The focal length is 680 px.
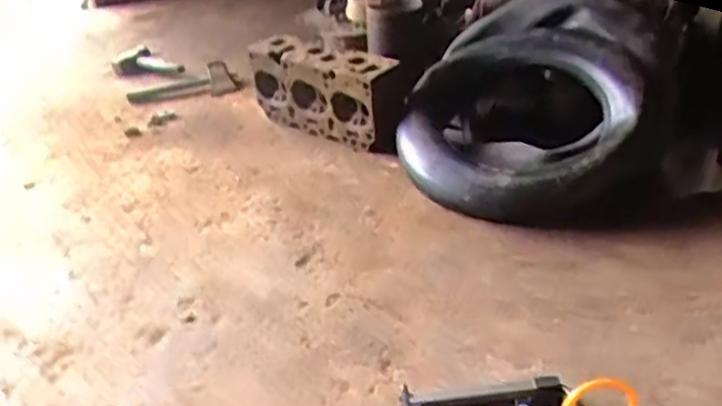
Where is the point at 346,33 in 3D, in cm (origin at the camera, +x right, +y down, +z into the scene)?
(-4.0, -47.6, 191.0)

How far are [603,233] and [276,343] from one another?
545 millimetres

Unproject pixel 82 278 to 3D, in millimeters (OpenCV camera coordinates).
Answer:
(-480, 130, 1171)

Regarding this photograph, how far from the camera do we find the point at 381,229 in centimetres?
118.3

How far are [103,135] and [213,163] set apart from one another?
14.76 inches

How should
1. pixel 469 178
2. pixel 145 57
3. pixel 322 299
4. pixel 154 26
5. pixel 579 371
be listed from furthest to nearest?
pixel 154 26, pixel 145 57, pixel 469 178, pixel 322 299, pixel 579 371

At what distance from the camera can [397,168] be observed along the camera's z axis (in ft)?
4.32

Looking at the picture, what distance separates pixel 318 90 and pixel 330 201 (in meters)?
0.30

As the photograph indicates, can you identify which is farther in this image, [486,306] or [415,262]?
[415,262]

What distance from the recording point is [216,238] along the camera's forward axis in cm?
122.6

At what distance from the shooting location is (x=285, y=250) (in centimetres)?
119.2

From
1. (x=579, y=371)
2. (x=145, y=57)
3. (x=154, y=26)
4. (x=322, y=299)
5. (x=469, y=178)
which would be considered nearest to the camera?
(x=579, y=371)

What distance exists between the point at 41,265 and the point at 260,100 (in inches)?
25.21

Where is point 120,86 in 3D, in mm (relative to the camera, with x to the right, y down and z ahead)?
(-669, -323, 1894)

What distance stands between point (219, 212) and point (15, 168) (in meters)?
0.62

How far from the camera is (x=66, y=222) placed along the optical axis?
1.34 metres

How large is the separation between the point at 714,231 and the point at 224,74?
4.200 feet

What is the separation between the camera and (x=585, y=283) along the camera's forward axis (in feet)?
3.29

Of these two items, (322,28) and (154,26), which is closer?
(322,28)

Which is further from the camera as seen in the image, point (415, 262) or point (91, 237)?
point (91, 237)

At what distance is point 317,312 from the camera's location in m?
1.03

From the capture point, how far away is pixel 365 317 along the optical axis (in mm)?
1009

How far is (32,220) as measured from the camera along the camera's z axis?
4.486 ft
